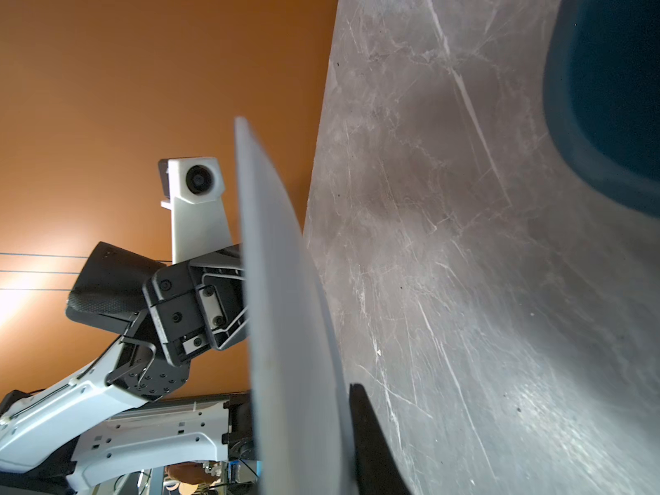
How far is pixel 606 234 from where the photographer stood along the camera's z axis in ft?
0.445

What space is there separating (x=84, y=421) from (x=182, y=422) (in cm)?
14.3

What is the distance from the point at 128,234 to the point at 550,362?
28.19 inches

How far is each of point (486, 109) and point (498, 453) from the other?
221 millimetres

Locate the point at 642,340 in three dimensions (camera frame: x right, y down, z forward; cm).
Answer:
(13.8, 3.8, 12.3)

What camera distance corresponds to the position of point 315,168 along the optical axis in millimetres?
605

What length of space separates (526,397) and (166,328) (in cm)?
23.6

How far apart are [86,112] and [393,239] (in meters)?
0.612

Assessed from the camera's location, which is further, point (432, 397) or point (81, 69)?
point (81, 69)

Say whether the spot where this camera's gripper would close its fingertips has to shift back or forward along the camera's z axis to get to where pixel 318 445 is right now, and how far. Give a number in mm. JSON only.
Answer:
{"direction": "back", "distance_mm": 32}

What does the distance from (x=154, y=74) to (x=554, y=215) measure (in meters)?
0.663

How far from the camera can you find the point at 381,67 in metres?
0.356

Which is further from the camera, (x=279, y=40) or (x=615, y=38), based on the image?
(x=279, y=40)

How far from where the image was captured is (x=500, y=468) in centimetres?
18.0

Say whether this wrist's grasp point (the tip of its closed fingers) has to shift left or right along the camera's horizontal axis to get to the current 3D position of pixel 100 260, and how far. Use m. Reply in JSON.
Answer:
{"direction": "left", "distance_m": 0.194}

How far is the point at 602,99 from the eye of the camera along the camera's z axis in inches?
3.55

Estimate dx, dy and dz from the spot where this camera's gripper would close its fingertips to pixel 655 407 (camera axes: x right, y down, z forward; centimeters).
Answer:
(13.8, 1.5, 2.3)

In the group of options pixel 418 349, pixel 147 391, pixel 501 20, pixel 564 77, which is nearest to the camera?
pixel 564 77

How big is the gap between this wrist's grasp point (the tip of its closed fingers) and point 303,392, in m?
0.036

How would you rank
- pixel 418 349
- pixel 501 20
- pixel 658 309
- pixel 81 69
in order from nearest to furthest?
pixel 658 309
pixel 501 20
pixel 418 349
pixel 81 69

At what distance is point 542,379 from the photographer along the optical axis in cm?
16.0

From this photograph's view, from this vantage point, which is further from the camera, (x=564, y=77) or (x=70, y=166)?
(x=70, y=166)

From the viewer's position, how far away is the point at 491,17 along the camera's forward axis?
20.4 cm

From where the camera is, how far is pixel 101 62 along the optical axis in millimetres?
501

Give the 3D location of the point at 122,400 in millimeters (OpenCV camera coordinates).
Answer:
(-215, 149, 294)

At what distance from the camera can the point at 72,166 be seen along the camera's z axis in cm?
53.7

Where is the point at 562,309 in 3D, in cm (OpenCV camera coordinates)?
(12.7, 3.2, 15.2)
